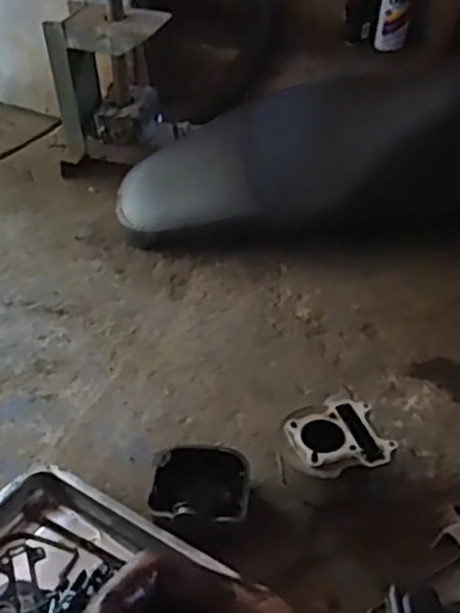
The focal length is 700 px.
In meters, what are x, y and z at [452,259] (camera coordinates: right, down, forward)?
(0.363, -0.077, 1.232)

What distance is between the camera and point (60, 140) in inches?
64.74

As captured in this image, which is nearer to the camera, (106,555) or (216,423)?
(106,555)

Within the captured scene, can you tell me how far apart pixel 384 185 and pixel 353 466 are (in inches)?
22.54

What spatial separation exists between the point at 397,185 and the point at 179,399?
1.746 ft

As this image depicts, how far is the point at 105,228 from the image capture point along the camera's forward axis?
4.605 ft

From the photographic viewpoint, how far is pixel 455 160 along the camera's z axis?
1.23 meters

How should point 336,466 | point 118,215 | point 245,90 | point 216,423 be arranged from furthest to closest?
1. point 245,90
2. point 118,215
3. point 216,423
4. point 336,466

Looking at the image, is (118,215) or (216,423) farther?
(118,215)

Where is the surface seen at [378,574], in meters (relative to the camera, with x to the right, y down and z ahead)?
(0.159, 0.293, 0.794)

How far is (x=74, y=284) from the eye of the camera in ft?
4.21

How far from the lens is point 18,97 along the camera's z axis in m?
1.72

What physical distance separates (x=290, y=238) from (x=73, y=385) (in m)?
0.47

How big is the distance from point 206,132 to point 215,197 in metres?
0.12

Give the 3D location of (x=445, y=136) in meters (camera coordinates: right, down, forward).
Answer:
(0.348, -0.280, 1.222)

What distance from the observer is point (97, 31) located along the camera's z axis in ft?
4.27

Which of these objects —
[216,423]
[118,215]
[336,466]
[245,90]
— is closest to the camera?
[336,466]

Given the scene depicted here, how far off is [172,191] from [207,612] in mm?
1060

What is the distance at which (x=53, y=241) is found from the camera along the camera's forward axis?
1379 millimetres

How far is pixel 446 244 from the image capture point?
49.02 inches

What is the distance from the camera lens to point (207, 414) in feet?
3.35

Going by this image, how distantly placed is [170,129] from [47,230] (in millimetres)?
343
